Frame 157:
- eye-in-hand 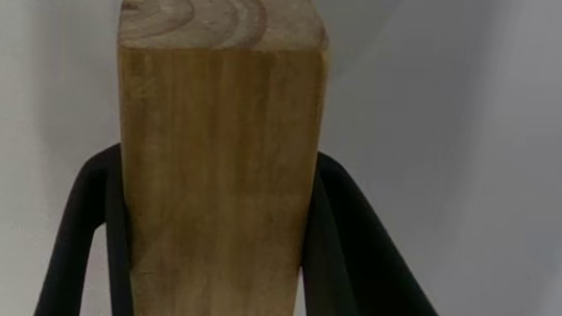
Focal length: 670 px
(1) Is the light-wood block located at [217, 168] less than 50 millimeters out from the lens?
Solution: No.
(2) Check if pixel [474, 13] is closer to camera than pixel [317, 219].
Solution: No.
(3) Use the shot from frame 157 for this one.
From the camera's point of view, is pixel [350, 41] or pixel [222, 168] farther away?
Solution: It would be pixel [350, 41].
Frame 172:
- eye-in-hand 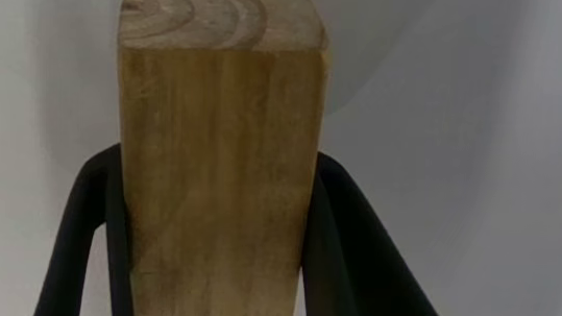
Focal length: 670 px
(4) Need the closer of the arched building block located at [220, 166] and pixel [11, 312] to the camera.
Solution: That's the arched building block located at [220, 166].
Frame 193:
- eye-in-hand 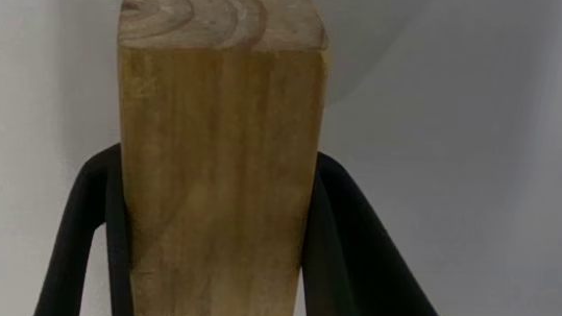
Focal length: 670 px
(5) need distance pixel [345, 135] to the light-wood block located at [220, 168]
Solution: 42 millimeters
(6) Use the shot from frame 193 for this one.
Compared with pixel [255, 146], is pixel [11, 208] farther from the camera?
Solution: Yes.
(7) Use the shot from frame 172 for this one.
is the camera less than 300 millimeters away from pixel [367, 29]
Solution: Yes.
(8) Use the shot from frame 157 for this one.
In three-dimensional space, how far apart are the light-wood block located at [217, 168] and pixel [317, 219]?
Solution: Best guess: 17 millimeters.
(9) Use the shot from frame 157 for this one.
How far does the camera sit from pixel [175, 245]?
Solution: Close to 107 millimeters.
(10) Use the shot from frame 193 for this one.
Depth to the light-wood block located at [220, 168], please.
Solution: The camera is 103 millimeters from the light-wood block located at [220, 168].
